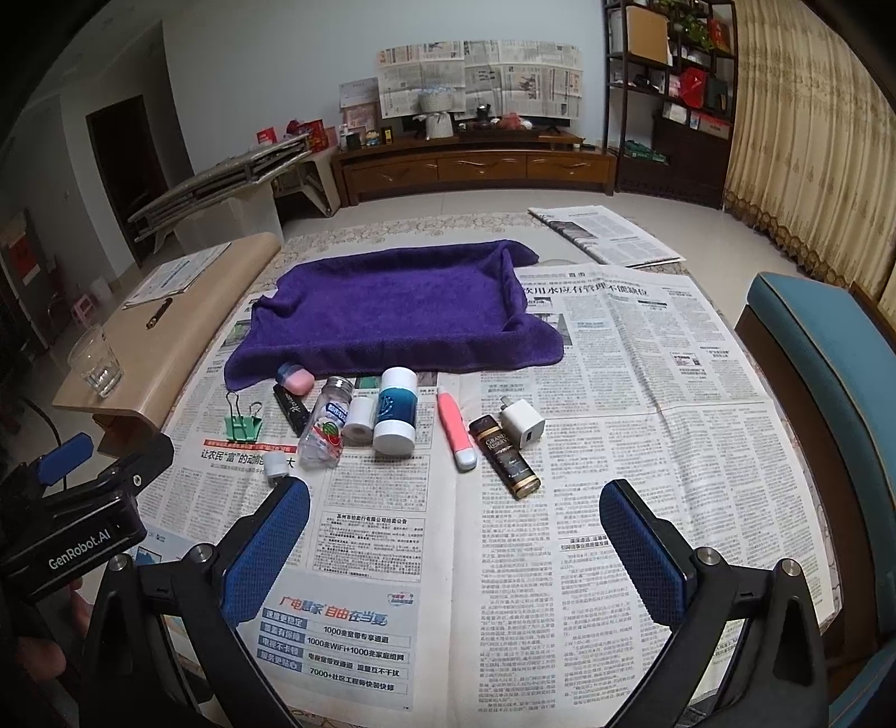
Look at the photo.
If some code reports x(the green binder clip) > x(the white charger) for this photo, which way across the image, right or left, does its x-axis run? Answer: Left.
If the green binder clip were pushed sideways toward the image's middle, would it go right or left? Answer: Right.
